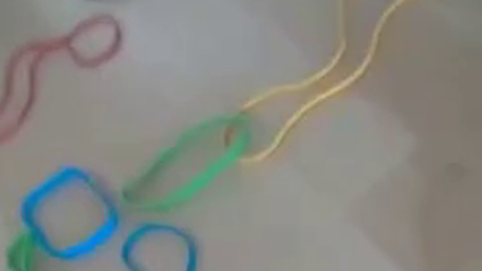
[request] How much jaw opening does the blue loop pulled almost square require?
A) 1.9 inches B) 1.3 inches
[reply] A)
